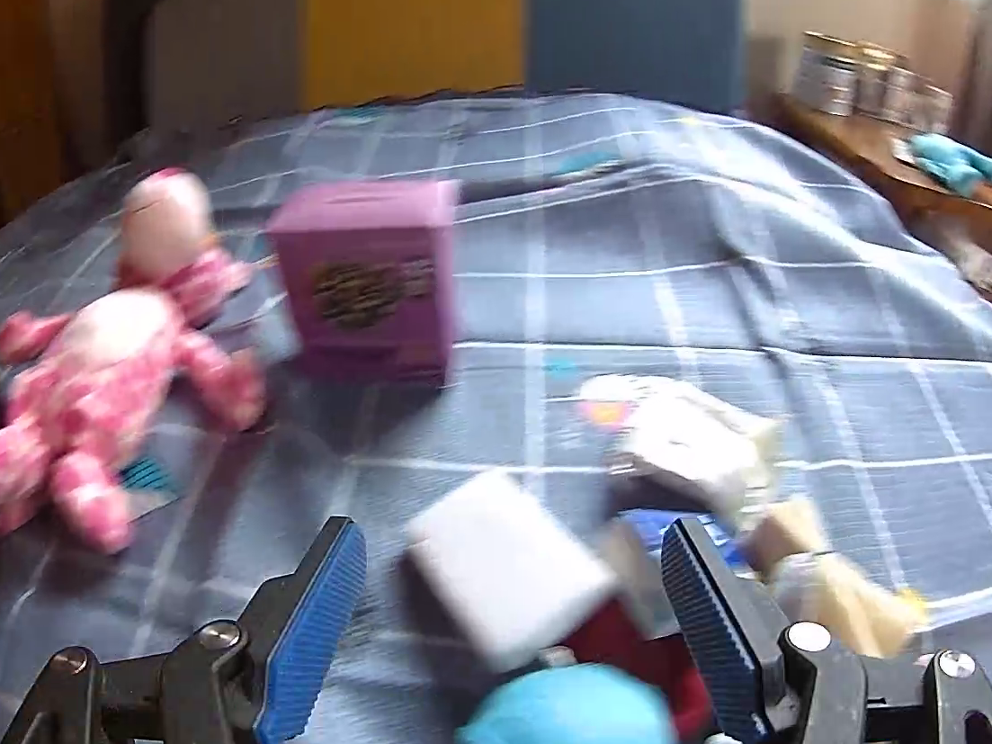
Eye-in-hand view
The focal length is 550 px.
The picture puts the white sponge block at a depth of 21.1 cm.
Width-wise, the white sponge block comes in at 6.0 cm.
